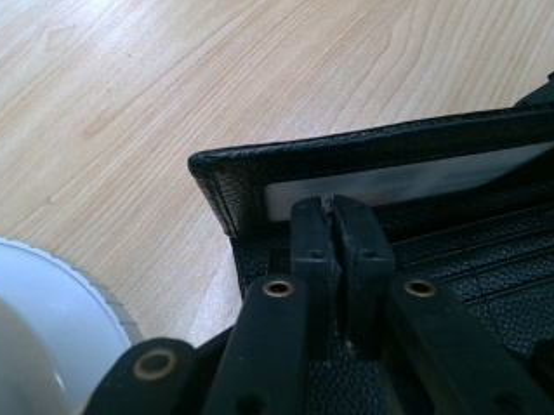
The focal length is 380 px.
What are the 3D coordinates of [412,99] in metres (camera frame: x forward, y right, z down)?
(0.197, 0.072, -0.057)

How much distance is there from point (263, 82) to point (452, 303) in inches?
6.37

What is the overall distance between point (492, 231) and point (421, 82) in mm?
89

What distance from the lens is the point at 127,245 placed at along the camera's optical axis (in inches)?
6.52

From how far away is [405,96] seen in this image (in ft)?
0.648

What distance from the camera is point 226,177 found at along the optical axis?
0.087 metres

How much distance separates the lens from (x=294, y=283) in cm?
7.3

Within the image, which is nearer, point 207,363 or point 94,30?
point 207,363

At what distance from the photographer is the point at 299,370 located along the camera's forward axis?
0.054m

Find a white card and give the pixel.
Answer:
(405, 183)

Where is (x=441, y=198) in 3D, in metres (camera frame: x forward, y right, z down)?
(0.151, 0.067, -0.003)

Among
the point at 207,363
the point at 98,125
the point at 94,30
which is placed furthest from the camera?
the point at 94,30

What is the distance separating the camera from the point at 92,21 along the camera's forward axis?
21.2 centimetres

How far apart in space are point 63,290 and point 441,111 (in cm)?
19.3

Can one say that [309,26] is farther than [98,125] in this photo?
Yes

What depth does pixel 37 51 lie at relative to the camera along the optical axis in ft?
0.669

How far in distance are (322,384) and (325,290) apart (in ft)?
0.255

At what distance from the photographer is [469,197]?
15.5 cm
